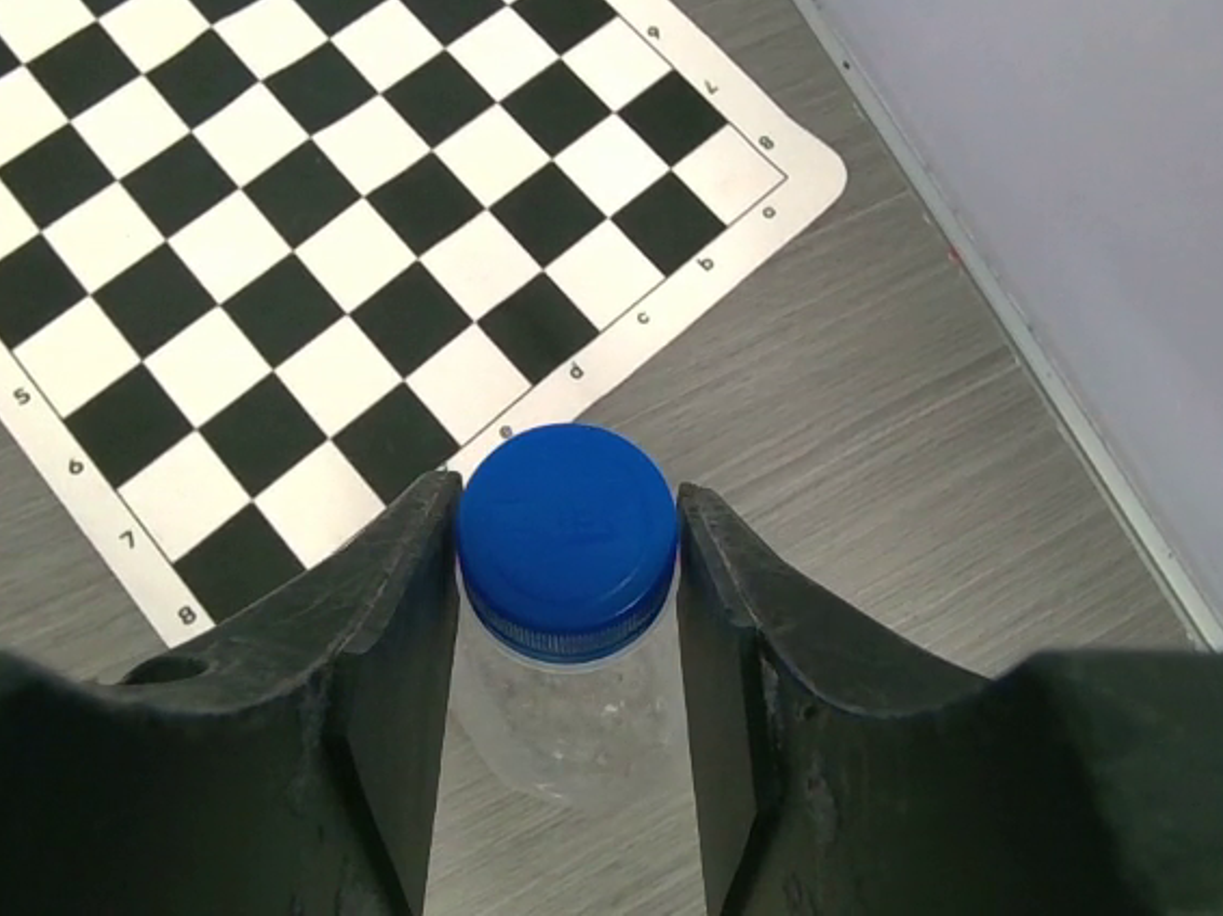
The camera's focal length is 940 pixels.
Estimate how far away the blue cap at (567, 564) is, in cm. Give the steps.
Physical size ≈ 3.3 cm
Edge pixels: (567, 424), (567, 662)
Apparent size = 662 − 424 = 238 px
Depth = focal length × physical size ÷ apparent size = 940 × 3.3 ÷ 238 = 13.0 cm
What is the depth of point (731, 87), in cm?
42.3
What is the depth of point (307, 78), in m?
0.411
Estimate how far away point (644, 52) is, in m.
0.426
